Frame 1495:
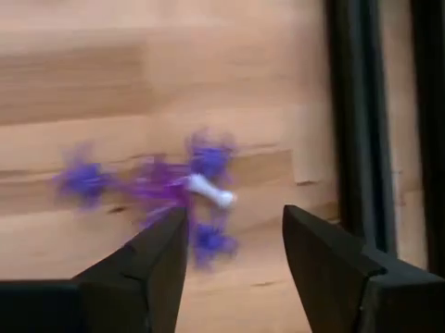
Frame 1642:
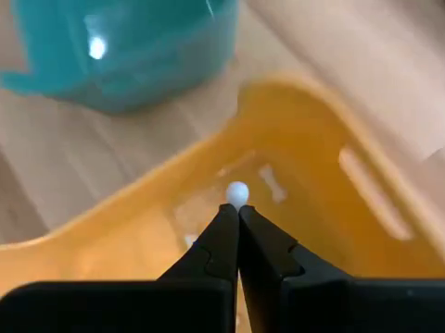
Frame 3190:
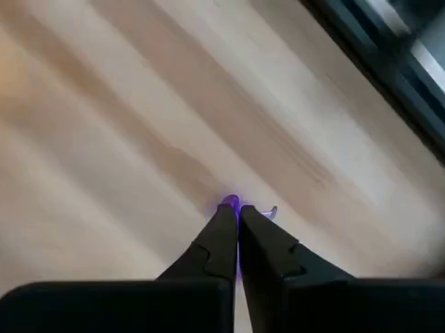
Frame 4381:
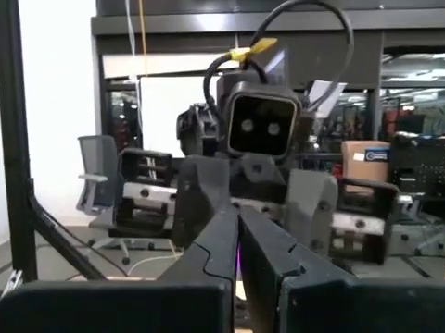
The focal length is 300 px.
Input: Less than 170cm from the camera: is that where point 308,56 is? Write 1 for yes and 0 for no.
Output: 0
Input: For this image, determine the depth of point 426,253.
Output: 297.2cm.
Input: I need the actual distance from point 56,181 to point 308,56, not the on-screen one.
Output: 310.2cm.
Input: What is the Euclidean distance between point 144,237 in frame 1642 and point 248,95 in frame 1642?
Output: 12.2cm.
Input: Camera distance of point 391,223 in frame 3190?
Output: 21.7cm.
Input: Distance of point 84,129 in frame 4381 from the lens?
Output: 343.1cm.
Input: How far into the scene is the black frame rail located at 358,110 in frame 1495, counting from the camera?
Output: 15.8cm.
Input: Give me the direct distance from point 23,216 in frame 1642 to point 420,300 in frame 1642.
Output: 25.6cm.
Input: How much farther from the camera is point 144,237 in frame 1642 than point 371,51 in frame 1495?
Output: 4.6cm.
